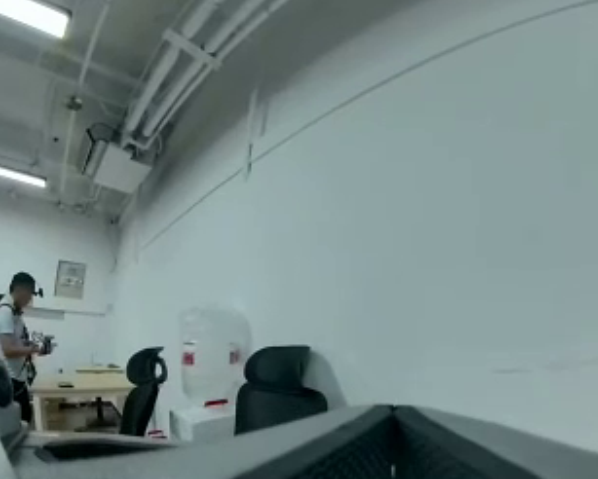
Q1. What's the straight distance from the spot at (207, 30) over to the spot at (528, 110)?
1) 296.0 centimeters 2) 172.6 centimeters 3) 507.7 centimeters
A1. 2

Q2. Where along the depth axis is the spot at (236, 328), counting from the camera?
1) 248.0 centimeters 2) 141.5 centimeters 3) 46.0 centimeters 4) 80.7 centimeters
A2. 2

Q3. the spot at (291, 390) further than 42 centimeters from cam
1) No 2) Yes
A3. 2

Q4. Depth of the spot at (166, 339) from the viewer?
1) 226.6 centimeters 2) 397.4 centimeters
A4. 1

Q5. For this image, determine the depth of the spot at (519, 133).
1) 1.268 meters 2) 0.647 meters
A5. 2

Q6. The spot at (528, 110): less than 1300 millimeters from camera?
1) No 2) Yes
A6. 2

